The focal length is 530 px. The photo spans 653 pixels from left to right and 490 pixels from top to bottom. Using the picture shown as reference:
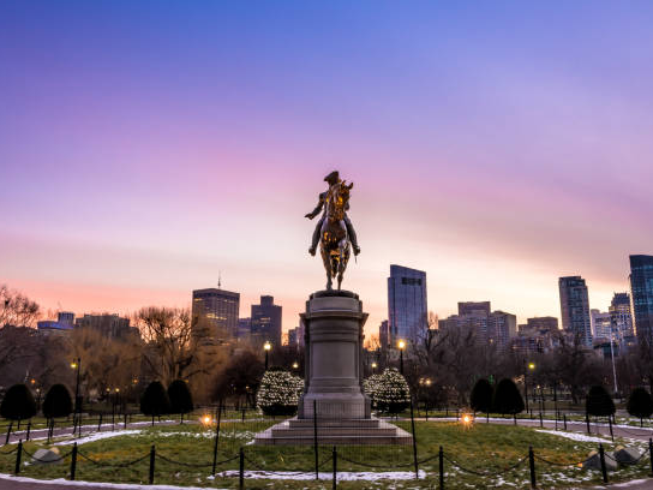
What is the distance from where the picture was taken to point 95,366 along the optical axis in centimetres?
6621

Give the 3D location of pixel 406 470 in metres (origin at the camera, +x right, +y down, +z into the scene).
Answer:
(2.53, 7.12, 16.87)

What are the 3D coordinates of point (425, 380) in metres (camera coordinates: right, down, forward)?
(10.89, 14.85, 58.55)

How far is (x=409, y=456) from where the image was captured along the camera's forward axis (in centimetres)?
1862

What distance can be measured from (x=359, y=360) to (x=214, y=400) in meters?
50.2

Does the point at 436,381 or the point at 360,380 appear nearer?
the point at 360,380

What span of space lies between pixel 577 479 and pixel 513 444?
269 inches

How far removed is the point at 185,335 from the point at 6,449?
38761 millimetres

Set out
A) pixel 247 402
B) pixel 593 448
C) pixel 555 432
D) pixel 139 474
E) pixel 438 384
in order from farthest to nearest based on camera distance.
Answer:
1. pixel 247 402
2. pixel 438 384
3. pixel 555 432
4. pixel 593 448
5. pixel 139 474

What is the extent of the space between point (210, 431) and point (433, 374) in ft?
148

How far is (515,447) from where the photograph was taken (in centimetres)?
2188

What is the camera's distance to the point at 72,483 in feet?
50.0

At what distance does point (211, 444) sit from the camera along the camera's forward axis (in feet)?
72.2

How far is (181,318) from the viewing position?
203 ft

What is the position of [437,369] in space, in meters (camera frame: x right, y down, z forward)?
(14.45, 16.18, 69.27)

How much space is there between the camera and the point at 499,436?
80.6ft

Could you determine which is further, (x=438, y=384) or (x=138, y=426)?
(x=438, y=384)

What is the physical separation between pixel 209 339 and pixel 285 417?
95.1 ft

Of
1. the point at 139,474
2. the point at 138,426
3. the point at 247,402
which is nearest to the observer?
the point at 139,474

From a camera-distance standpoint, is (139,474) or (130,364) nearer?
(139,474)

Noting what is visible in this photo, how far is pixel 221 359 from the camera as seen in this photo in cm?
6304

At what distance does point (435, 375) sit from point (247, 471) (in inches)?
2124

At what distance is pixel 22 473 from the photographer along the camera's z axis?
1698 cm
